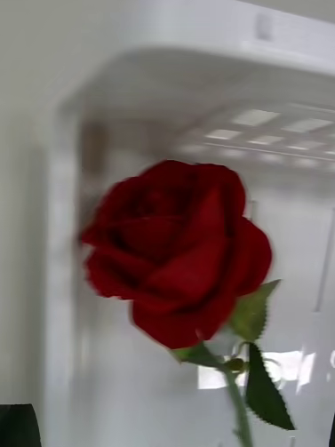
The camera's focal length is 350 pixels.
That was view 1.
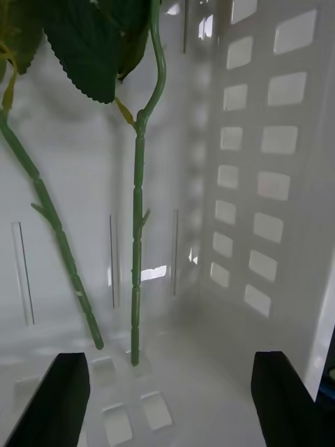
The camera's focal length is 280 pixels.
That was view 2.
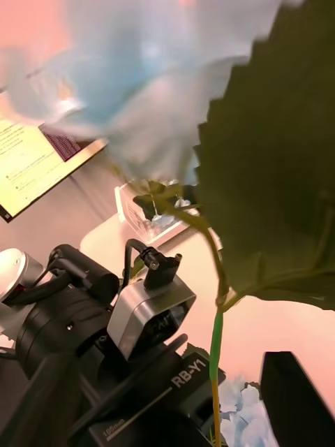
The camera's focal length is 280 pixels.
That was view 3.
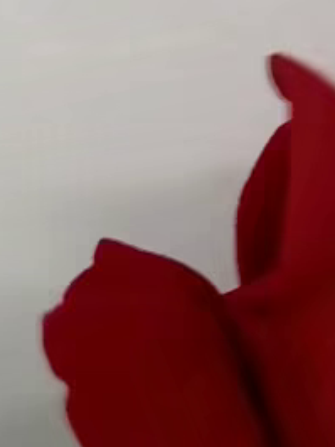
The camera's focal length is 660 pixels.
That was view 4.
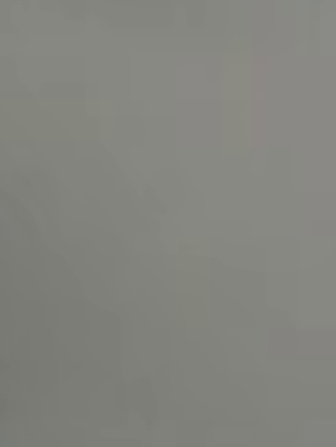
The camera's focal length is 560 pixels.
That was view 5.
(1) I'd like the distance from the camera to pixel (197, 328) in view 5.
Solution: 27.3 centimetres
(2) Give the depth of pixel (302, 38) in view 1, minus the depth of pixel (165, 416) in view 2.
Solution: -7.2 centimetres
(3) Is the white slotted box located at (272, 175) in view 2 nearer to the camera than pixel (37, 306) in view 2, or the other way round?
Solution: the white slotted box located at (272, 175) in view 2
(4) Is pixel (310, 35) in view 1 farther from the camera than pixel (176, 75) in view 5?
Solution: nope
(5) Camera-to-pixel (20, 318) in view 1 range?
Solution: 21.3 centimetres
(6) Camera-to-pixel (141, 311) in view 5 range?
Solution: 27.3 centimetres
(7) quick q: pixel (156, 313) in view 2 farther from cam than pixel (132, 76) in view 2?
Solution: yep
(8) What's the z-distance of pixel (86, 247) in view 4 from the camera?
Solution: 11.5 centimetres
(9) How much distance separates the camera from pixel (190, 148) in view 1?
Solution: 20.8 centimetres
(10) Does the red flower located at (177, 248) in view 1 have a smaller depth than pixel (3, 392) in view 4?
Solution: nope
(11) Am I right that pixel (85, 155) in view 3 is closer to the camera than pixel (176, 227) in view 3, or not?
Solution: nope
